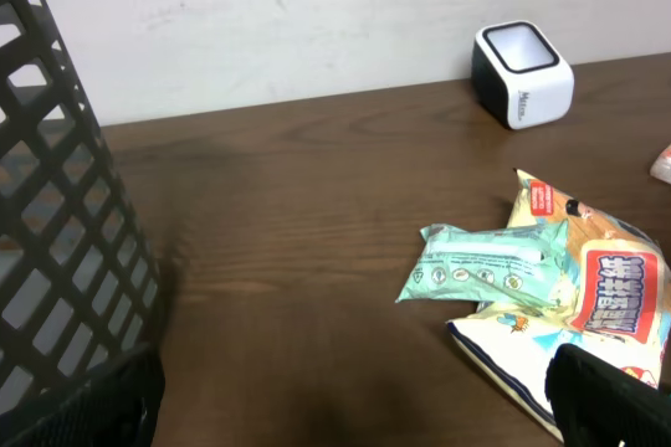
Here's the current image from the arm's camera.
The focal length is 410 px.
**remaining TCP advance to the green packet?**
0.172 metres

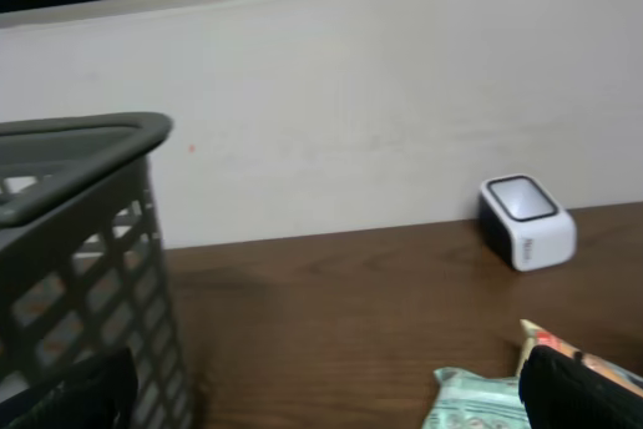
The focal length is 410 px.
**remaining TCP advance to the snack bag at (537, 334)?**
0.193 metres

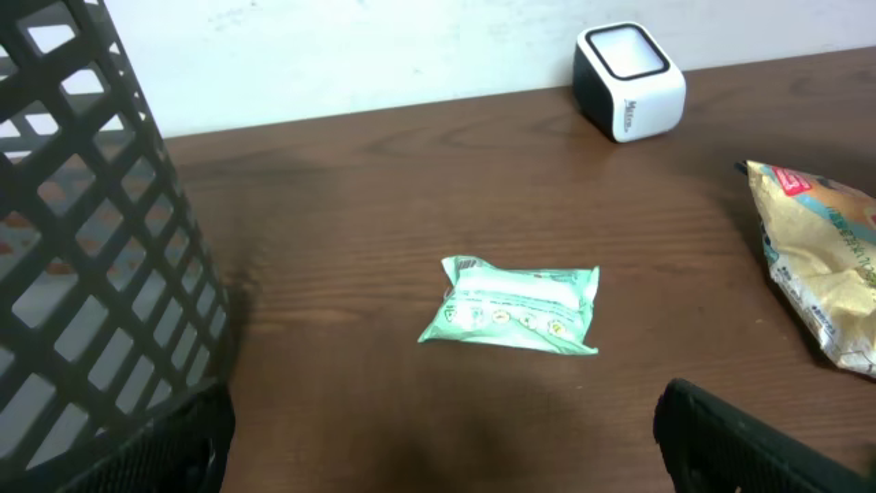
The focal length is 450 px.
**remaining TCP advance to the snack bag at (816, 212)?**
0.216 metres

